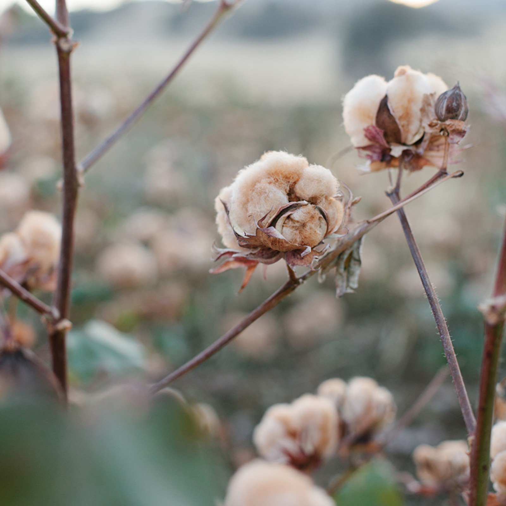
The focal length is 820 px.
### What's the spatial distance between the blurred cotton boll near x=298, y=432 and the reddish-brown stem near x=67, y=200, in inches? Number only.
8

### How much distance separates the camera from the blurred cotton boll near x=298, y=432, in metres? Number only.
0.53

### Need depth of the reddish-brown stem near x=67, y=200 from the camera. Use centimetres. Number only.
47

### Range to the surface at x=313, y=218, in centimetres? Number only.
37

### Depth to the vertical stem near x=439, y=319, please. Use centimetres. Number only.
36

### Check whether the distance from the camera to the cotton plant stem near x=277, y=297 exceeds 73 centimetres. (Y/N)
N.

